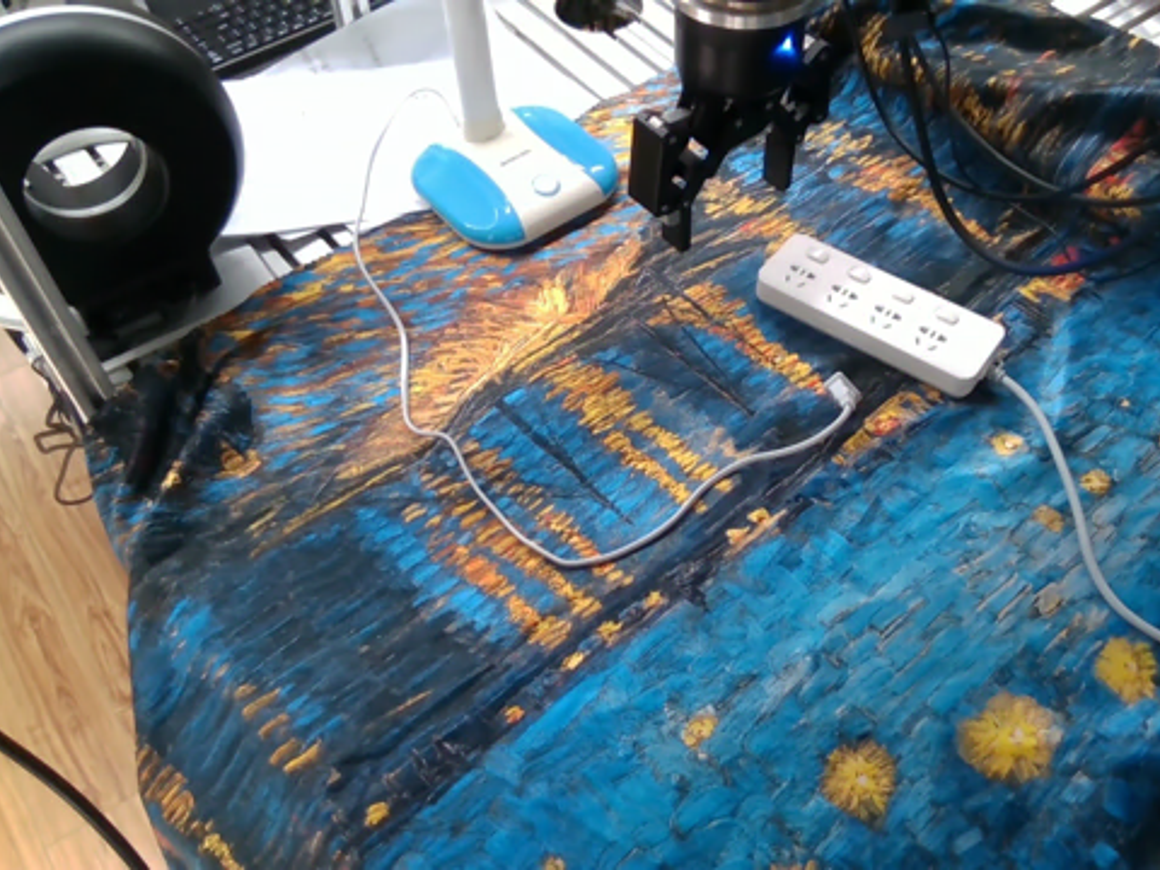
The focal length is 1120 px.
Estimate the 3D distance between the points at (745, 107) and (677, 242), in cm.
9.7
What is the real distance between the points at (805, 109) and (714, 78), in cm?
11.9
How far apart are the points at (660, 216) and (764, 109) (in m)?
0.091
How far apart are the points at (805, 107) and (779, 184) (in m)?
0.055
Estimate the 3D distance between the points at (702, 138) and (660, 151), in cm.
3.7
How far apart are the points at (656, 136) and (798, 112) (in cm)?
13.4
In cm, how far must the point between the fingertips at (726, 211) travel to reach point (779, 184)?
4.4
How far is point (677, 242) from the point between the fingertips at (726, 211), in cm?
4.8
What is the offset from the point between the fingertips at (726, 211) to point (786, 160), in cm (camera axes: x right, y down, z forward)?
4.0, -3.2, -0.6
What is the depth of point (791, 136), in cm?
71.9
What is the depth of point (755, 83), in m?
0.626
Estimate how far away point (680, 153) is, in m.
0.679
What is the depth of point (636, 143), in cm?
65.4
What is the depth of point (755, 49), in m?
0.609
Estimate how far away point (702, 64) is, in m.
0.623
